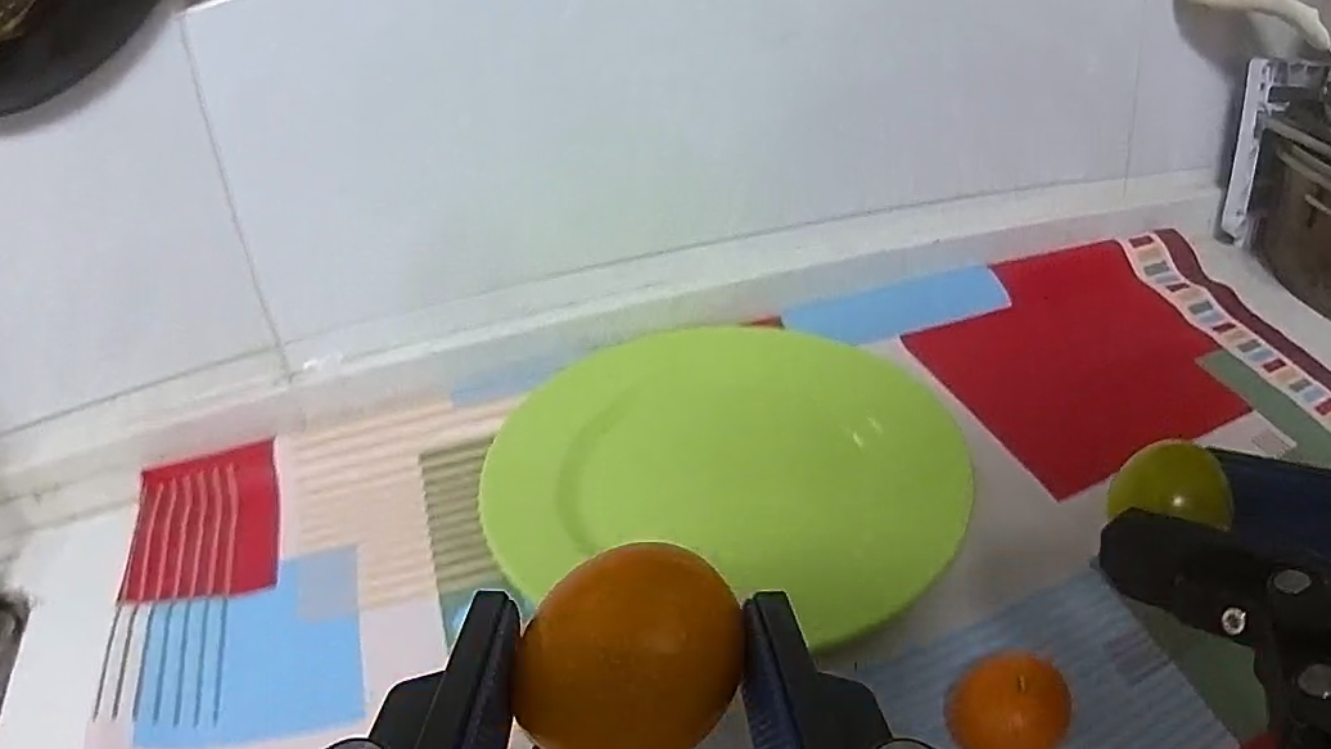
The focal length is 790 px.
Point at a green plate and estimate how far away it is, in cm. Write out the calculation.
Pixel: (804, 464)
Opposite edges: (494, 438), (968, 517)
Apparent span = sqrt((968 - 494)**2 + (517 - 438)**2) = 481 px
Actual span ~ 21.9 cm
Distance = focal length * actual span / apparent span = 790 * 21.9 / 481 = 36.0 cm
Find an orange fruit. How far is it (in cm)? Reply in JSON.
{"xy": [634, 650], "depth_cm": 10.1}
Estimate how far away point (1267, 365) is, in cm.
38.7
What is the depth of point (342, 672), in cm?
29.4
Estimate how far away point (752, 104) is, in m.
0.40
